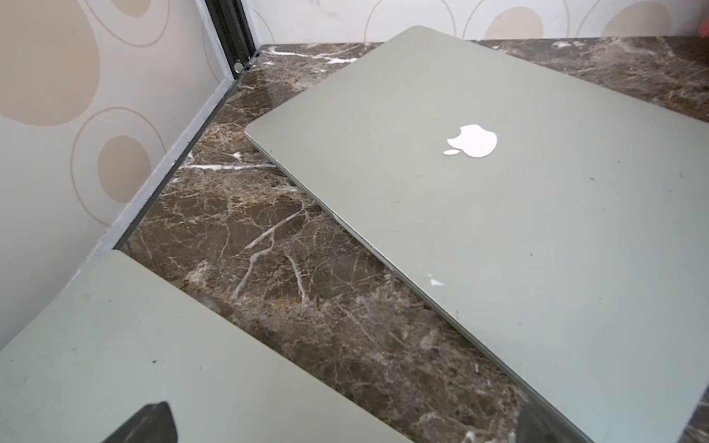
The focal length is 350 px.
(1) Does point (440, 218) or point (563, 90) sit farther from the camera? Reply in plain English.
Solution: That's point (563, 90).
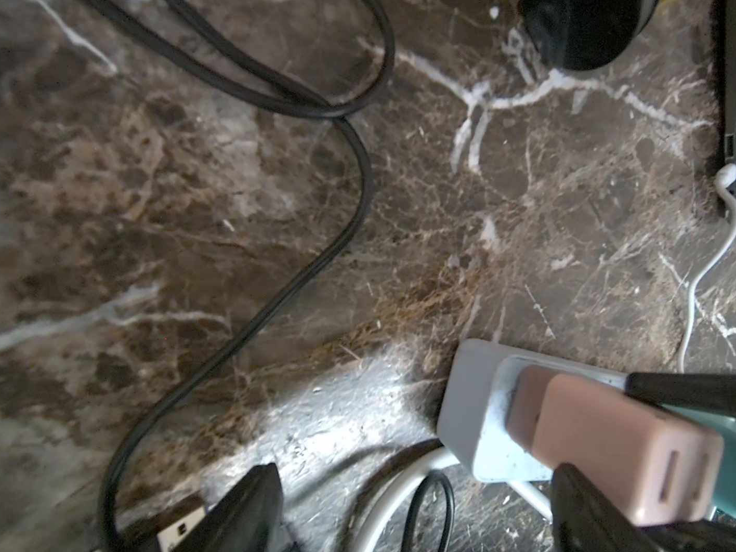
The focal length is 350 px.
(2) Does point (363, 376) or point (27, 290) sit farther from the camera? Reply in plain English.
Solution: That's point (363, 376).
